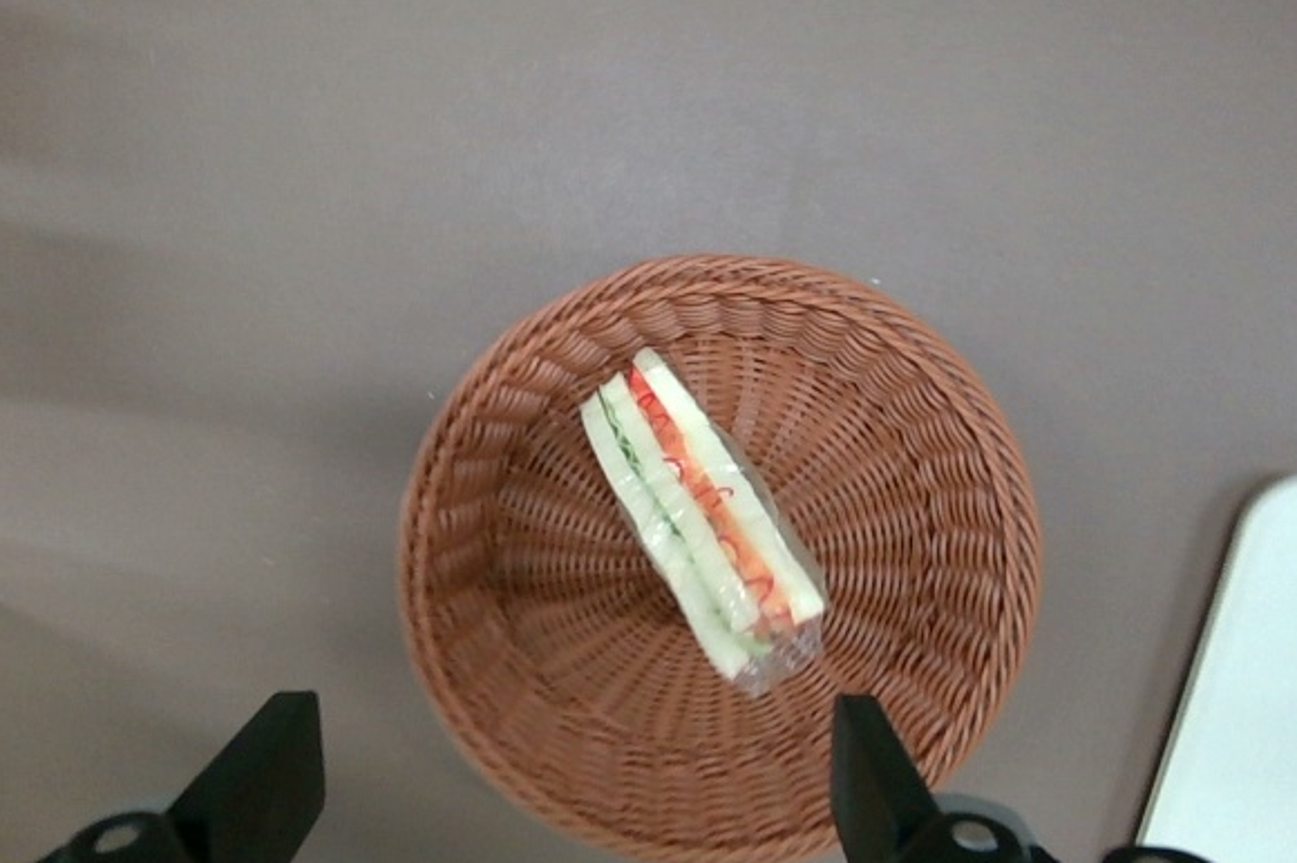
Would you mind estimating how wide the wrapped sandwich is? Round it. roughly 5cm
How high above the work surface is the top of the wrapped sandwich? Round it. roughly 13cm
